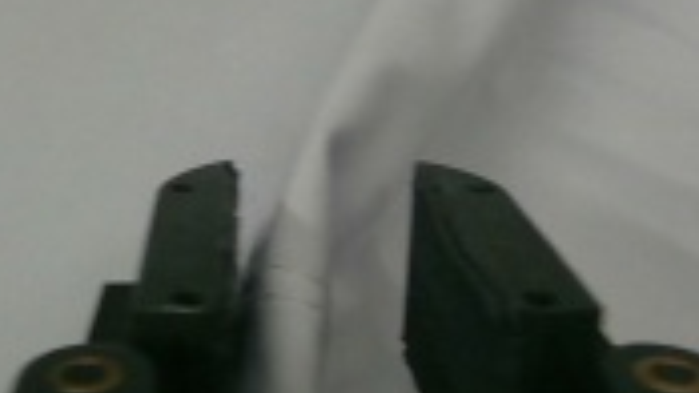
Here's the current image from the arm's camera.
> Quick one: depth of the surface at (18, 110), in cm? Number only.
15.1
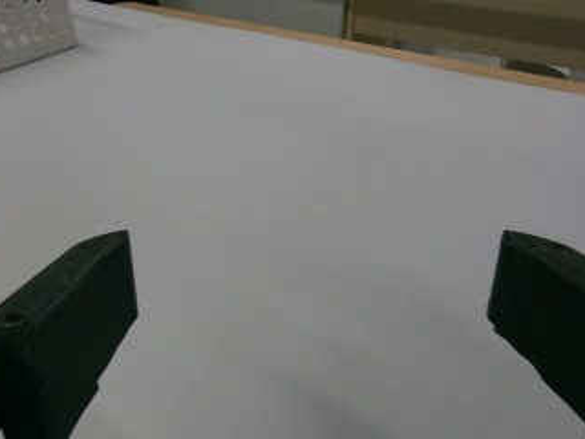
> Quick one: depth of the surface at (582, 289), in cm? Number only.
7.3
